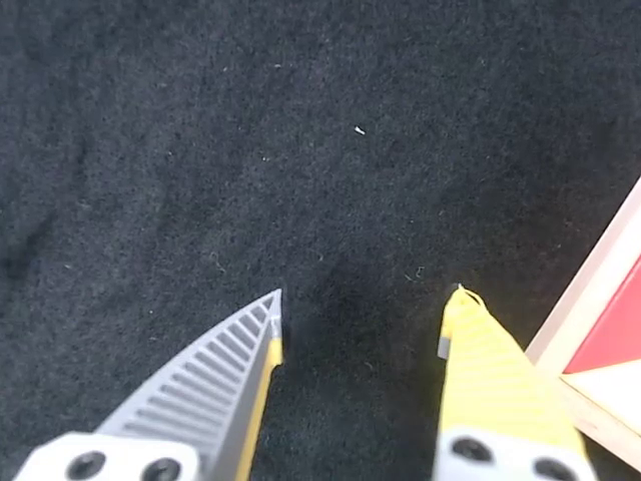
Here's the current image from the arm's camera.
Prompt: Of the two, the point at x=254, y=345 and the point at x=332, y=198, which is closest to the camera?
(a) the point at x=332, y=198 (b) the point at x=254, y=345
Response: (b) the point at x=254, y=345

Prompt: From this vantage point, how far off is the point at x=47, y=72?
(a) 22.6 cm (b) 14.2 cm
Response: (b) 14.2 cm

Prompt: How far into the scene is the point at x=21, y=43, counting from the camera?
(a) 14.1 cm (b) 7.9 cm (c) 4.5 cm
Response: (a) 14.1 cm

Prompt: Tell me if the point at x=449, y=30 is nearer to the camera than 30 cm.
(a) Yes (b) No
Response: (a) Yes

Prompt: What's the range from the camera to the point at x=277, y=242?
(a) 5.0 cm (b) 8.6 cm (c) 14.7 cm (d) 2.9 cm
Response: (c) 14.7 cm

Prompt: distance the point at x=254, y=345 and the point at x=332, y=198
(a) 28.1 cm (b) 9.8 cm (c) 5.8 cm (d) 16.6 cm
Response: (c) 5.8 cm

